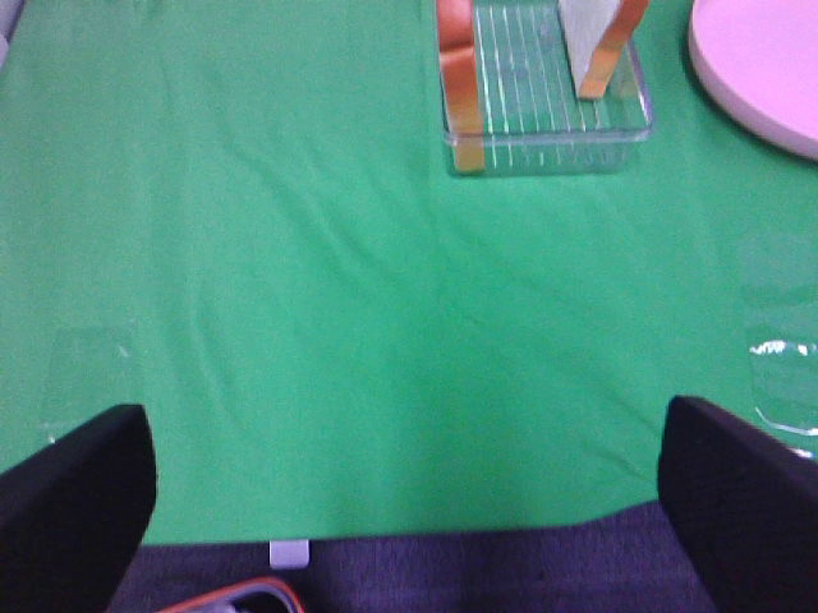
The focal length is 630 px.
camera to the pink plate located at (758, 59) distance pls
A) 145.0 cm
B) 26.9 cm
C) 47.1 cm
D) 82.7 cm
C) 47.1 cm
